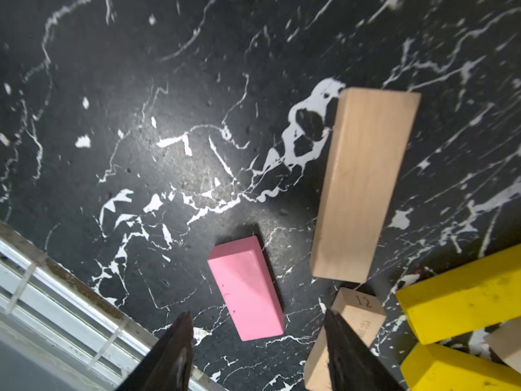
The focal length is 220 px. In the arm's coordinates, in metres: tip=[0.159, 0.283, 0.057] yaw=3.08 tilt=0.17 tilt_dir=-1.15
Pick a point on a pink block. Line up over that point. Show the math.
Pink block: at (246, 288)
Going straight down, the gripper lands at: (266, 274)
Offset right in the picture ~ -0.012 m
Offset up in the picture ~ -0.009 m
Picture right, in the arm's axes = (cos(yaw), sin(yaw)) = (cos(3.08), sin(3.08)) = (-0.998, 0.062)
Picture up, in the arm's axes = (-sin(yaw), cos(yaw)) = (-0.062, -0.998)
Move = offset right * picture right + offset up * picture up = -0.012 * (-0.998, 0.062) + (-0.009) * (-0.062, -0.998) = (0.013, 0.008) m
Target = tip + move = (0.159, 0.283) + (0.013, 0.008) = (0.172, 0.291) m
Length of the move = sqrt(0.013**2 + 0.008**2) = 0.015 m
Lined up before the move (within 0.02 m)? 0.015 < 0.02, so yes
